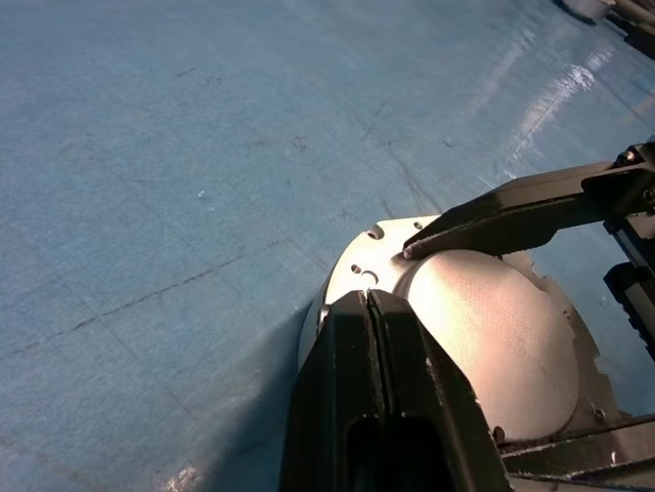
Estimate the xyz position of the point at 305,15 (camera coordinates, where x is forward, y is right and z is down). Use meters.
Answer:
(0.280, -0.016, -0.163)

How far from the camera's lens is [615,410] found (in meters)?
0.117

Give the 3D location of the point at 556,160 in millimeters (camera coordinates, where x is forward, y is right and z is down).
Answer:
(294, 166, -65)

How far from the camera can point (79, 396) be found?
10.6 centimetres

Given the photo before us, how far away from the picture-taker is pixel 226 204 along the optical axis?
161 millimetres

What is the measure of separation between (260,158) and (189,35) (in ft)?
0.315

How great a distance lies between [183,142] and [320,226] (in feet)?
0.224

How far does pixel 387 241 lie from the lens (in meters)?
0.133

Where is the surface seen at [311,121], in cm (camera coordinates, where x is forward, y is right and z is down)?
(21.3, -0.9, -6.7)

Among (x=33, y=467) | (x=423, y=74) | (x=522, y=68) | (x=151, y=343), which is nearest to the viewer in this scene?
(x=33, y=467)

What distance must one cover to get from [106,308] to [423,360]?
0.323ft

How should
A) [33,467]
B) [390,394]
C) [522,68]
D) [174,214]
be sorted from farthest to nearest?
1. [522,68]
2. [174,214]
3. [33,467]
4. [390,394]

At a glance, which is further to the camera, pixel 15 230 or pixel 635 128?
pixel 635 128

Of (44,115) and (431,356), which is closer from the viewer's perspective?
(431,356)

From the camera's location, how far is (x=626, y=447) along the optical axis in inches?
3.61

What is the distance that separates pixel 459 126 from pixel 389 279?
0.186 m

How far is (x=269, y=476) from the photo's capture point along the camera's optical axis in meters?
0.112

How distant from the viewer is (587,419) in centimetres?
10.8

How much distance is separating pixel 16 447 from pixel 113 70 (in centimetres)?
15.7

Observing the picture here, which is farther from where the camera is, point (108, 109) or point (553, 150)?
point (553, 150)

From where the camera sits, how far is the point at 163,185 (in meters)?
0.156

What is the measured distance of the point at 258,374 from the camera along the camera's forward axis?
12.7cm
